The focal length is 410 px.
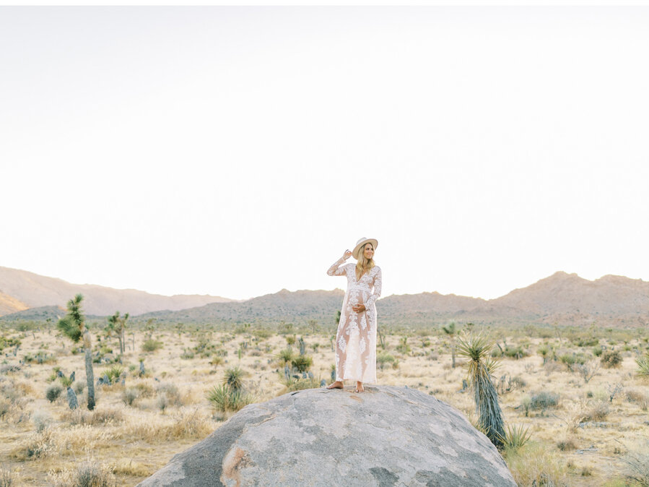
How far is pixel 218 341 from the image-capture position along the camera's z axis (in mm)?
41437

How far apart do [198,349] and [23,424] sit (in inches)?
865

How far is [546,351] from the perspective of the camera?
26314mm

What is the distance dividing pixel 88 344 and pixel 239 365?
1119 centimetres

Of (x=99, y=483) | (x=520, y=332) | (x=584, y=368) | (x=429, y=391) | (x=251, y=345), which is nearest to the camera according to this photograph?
(x=99, y=483)

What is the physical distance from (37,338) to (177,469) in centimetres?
4637

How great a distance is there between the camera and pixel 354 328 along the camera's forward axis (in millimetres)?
6281

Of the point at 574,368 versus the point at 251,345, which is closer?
the point at 574,368

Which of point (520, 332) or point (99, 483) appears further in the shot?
point (520, 332)

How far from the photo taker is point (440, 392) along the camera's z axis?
17.2 metres

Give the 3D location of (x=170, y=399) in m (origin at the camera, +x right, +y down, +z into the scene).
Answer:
(-5.76, 5.83, 15.45)

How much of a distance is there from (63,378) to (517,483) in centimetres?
1871

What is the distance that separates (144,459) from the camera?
938 cm

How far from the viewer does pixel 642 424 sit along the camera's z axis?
11.7m

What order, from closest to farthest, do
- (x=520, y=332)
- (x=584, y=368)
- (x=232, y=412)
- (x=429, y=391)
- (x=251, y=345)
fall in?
(x=232, y=412) → (x=429, y=391) → (x=584, y=368) → (x=251, y=345) → (x=520, y=332)

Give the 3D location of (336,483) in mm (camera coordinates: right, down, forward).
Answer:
(114, 2368, 4062)

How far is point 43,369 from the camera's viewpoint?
77.7 feet

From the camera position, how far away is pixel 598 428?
1185 centimetres

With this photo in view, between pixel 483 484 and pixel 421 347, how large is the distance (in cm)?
3361

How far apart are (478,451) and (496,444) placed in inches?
187

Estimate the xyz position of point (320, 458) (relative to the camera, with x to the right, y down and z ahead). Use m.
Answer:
(-0.04, 2.26, 4.34)

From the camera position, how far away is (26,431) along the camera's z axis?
445 inches

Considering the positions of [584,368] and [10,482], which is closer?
[10,482]
